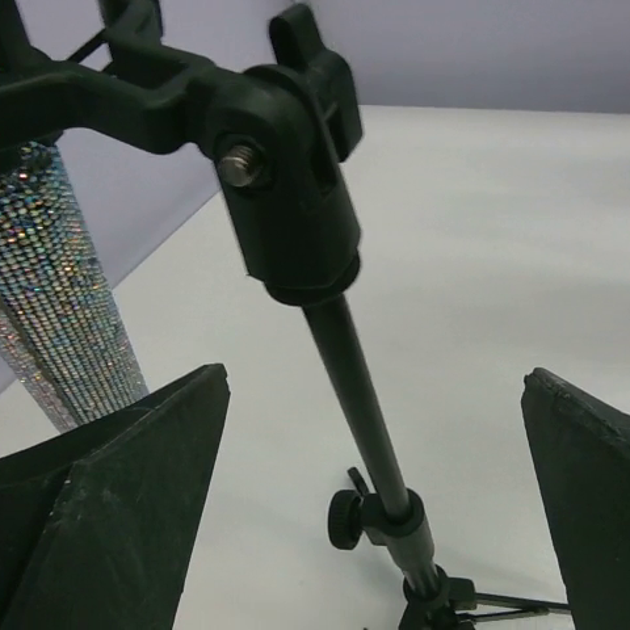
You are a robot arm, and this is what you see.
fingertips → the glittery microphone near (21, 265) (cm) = 10
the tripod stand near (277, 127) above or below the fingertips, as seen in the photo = above
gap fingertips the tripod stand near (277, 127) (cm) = 9
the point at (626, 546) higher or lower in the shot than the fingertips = lower
